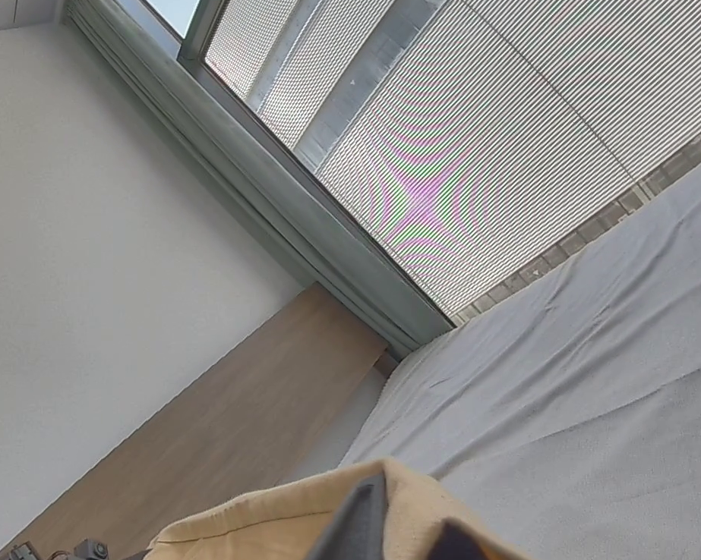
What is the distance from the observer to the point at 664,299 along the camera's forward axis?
20.37 inches

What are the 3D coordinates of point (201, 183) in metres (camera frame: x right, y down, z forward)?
(-0.650, -0.413, 1.642)

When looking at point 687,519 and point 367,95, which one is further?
point 367,95

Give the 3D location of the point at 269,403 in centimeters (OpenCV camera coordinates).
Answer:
(-25.7, 38.7, 121.2)

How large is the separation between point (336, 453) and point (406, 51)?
1325 mm

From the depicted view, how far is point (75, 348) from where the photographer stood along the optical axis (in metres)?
1.033

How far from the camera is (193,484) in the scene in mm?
963

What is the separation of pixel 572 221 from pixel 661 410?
87.9 cm

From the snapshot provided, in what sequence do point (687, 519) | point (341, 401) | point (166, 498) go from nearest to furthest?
point (687, 519), point (166, 498), point (341, 401)

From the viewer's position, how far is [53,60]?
1.535 meters

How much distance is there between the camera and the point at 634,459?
14.01 inches

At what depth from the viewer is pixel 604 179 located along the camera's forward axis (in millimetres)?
1009

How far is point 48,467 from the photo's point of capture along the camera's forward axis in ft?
2.695

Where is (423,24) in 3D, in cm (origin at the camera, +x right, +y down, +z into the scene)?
(21.5, -80.2, 108.3)

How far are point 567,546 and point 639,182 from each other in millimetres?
1047

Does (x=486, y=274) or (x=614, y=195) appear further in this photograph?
(x=486, y=274)

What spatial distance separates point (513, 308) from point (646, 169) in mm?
579

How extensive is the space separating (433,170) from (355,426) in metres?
0.921

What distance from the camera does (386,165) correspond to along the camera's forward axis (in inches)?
53.97

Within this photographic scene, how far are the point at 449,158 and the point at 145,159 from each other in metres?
1.240

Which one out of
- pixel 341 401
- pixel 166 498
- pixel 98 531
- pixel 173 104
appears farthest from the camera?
pixel 173 104

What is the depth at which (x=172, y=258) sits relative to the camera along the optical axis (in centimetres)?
137.8

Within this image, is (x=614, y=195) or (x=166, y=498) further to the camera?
(x=614, y=195)
